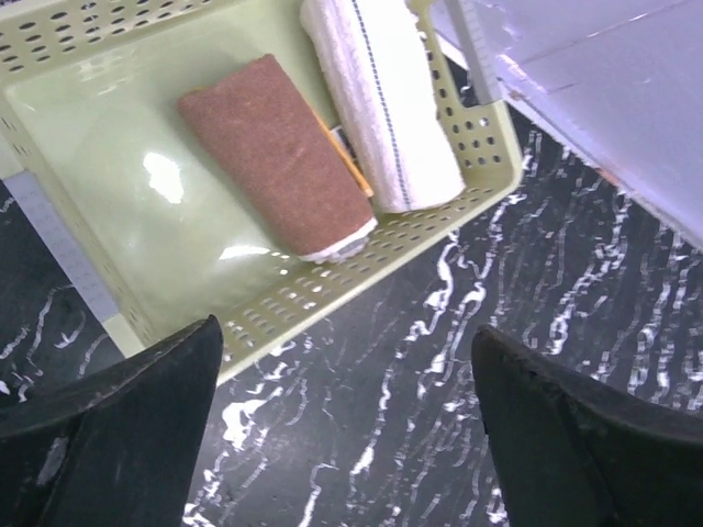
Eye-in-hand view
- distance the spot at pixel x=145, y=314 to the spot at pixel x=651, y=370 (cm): 60
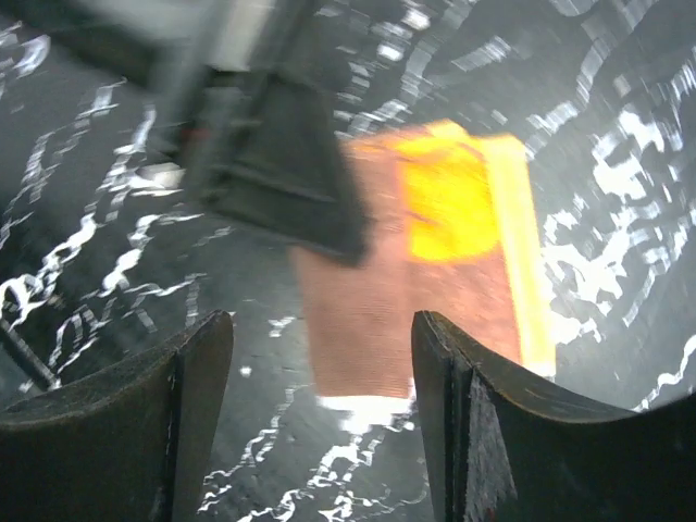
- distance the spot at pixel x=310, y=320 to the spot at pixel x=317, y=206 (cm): 9
